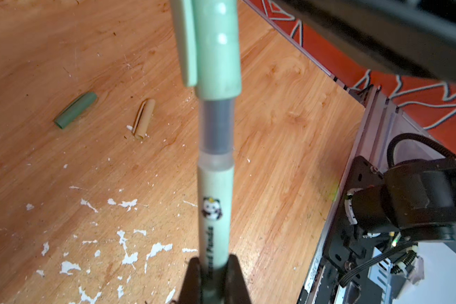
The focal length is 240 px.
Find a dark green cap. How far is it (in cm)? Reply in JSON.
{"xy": [75, 109], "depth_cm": 29.9}
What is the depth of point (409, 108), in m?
0.55
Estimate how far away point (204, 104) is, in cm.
6.8
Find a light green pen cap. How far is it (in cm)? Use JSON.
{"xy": [213, 23], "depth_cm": 5.9}
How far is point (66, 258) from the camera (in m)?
0.24
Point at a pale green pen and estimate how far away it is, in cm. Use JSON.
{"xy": [209, 216], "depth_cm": 7.9}
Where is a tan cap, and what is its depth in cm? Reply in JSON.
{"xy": [144, 117], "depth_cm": 32.5}
